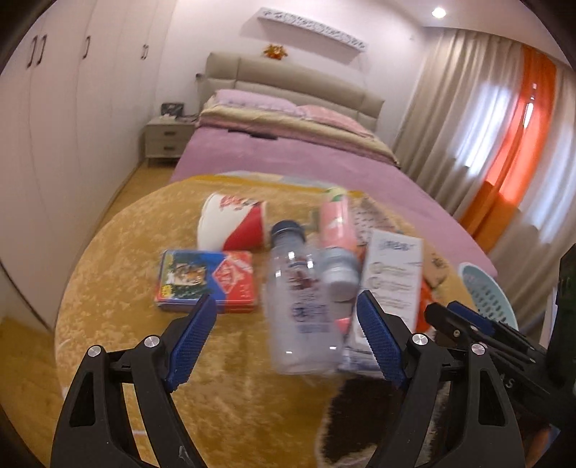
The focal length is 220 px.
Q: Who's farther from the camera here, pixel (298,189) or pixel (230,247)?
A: pixel (298,189)
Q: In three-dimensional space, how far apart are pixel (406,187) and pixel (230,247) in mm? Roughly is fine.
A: 1519mm
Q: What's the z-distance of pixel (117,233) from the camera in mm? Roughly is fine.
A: 211mm
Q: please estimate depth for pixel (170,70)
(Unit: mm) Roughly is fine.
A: 1463mm
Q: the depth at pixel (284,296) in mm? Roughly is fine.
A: 173mm
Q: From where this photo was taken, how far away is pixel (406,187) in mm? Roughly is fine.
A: 1392mm
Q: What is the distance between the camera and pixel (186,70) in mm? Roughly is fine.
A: 1519mm
